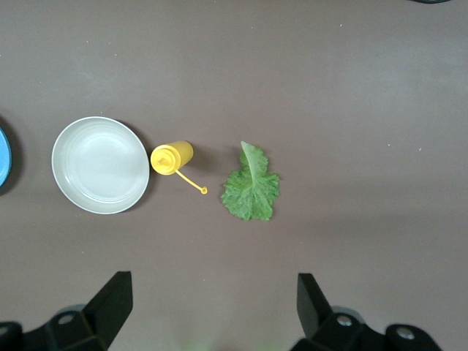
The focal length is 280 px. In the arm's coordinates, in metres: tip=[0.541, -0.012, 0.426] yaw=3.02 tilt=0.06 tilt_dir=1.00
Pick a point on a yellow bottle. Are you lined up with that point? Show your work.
Yellow bottle: at (171, 158)
Going straight down, the gripper lands at: (233, 170)
Gap right in the image ≈ -0.091 m
Gap up in the image ≈ 0.041 m
Image right, in the arm's axes = (cos(yaw), sin(yaw)) = (cos(3.02), sin(3.02)) = (-0.993, 0.121)
Image up, in the arm's axes = (-sin(yaw), cos(yaw)) = (-0.121, -0.993)
Move = gap right × image right + gap up × image up = -0.091 × (-0.993, 0.121) + 0.041 × (-0.121, -0.993) = (0.085, -0.052) m
New position = tip + move = (0.541, -0.012) + (0.085, -0.052) = (0.626, -0.064) m
Length of the move = √(0.085² + (-0.052)²) = 0.100 m
Lined up (within 0.02 m)? 0.100 ≥ 0.02, so no
